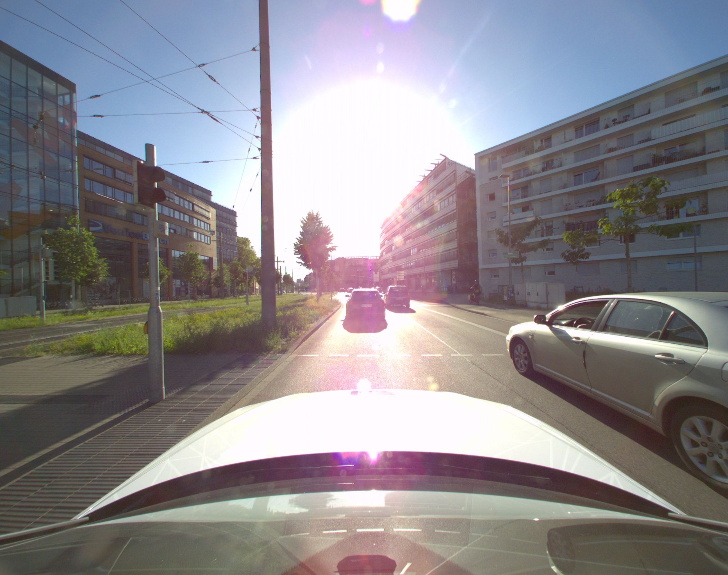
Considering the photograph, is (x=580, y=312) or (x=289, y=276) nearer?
(x=580, y=312)

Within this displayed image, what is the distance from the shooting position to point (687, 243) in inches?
1049

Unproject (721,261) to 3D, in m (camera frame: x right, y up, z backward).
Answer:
(32.93, 2.27, -25.48)

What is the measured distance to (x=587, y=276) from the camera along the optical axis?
32693 millimetres

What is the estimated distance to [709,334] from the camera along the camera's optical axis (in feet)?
7.29

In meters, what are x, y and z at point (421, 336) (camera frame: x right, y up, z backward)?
(1.66, -1.56, -8.58)

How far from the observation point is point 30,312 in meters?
15.7

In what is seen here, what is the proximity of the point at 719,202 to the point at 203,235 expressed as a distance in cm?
8447

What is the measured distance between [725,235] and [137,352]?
141 ft

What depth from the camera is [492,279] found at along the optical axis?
41032 millimetres

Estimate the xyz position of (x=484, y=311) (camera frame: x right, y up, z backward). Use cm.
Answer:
(663, -143, -1568)

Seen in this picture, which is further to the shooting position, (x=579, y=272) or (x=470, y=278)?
(x=470, y=278)

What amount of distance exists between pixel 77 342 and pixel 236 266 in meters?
35.2

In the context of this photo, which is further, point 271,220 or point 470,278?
point 470,278

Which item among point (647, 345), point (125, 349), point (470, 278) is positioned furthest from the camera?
point (470, 278)

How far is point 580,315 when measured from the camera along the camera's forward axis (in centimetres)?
358

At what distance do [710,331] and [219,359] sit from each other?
7236mm

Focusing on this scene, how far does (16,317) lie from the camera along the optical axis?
15.1 metres

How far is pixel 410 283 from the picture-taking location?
71.3 m

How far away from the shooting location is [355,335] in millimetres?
8884

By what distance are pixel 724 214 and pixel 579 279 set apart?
12.2 meters

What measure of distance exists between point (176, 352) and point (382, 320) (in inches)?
313

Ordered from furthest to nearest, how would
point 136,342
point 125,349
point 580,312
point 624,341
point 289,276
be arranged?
1. point 289,276
2. point 136,342
3. point 125,349
4. point 580,312
5. point 624,341
